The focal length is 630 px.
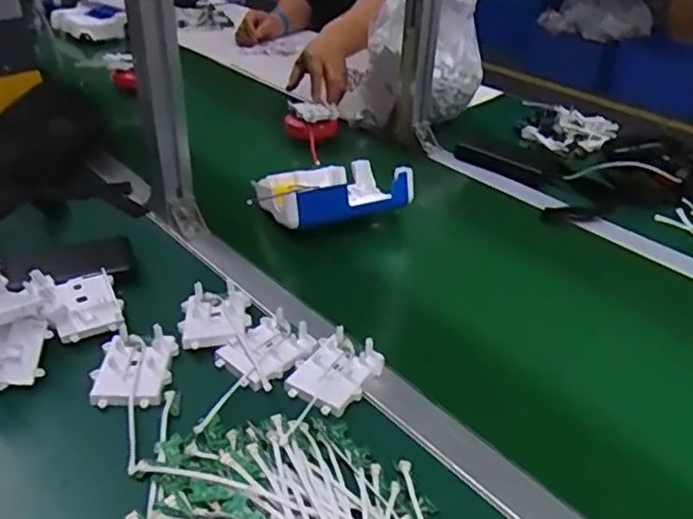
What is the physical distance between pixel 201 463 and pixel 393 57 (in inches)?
29.45

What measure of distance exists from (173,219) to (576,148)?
0.65 metres

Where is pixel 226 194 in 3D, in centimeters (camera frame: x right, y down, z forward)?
(-30.7, -16.6, 161.9)

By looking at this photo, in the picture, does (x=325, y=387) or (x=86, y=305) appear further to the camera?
(x=86, y=305)

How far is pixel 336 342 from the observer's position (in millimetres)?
610

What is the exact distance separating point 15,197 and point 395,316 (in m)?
0.72

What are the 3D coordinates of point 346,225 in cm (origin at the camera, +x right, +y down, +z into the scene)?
(0.1, -4.6, 85.3)

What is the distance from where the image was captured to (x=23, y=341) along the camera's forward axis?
0.58 metres

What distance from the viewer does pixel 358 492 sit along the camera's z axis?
477mm

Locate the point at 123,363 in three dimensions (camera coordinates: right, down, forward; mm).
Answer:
(-206, 96, 584)

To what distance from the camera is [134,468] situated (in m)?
0.49

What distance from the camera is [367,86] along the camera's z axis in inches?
40.90

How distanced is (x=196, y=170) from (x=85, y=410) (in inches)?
41.33

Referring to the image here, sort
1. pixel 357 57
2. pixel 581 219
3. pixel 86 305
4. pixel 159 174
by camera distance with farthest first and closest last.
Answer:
pixel 357 57
pixel 581 219
pixel 159 174
pixel 86 305

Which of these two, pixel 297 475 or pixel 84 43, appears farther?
pixel 84 43

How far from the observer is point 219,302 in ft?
2.16

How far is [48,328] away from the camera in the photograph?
59.2 centimetres

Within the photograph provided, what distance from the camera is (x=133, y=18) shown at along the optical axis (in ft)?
2.09

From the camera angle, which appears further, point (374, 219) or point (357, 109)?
point (357, 109)

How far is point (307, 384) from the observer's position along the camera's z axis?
0.58m

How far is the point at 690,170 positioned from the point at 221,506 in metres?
0.81

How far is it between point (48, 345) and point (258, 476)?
25.1 cm

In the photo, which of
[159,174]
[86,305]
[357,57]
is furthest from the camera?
[357,57]
